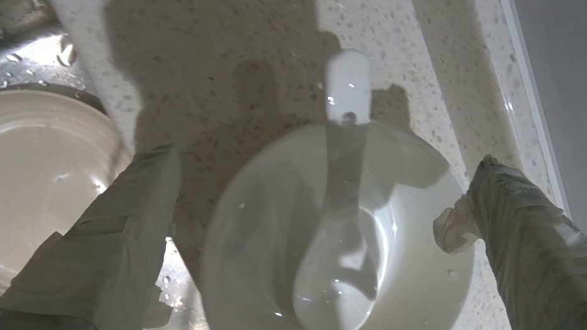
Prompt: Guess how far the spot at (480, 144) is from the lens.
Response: 20.5 centimeters

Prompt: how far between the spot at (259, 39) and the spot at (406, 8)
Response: 7.8 centimeters

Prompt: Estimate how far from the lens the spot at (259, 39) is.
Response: 19.1 centimeters

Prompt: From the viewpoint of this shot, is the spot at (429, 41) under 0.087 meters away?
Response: No

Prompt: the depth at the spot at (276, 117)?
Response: 19.6 centimeters

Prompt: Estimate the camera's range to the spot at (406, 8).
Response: 20.9 centimeters

